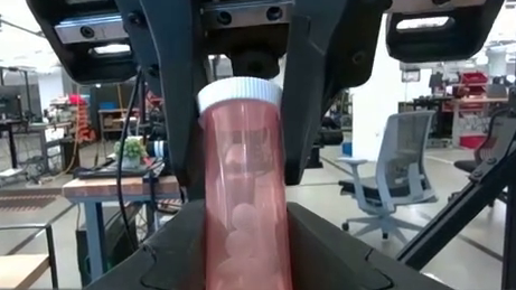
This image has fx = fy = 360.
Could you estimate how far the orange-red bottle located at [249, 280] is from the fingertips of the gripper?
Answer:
0.02 m.
